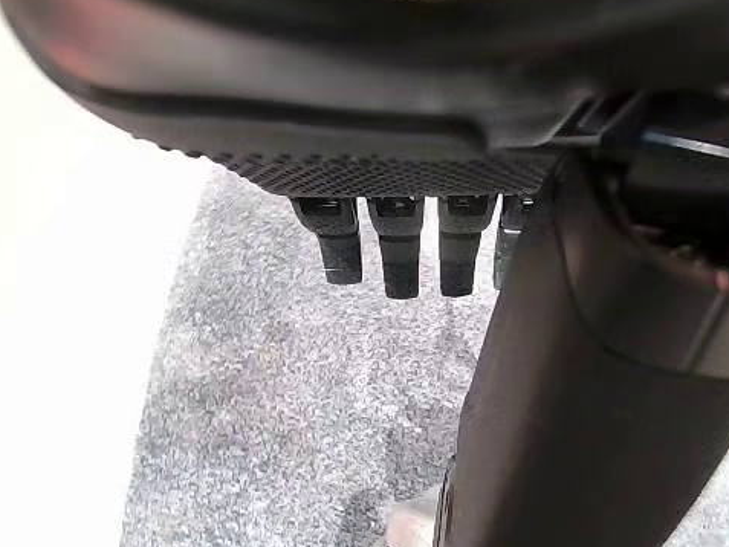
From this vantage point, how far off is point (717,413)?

4.9 centimetres.

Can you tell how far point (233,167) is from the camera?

8.8 centimetres.

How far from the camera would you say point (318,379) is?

54.9 centimetres.

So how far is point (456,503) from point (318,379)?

47.8 centimetres.

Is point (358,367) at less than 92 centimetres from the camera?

Yep.

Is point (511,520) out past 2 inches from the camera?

Yep.

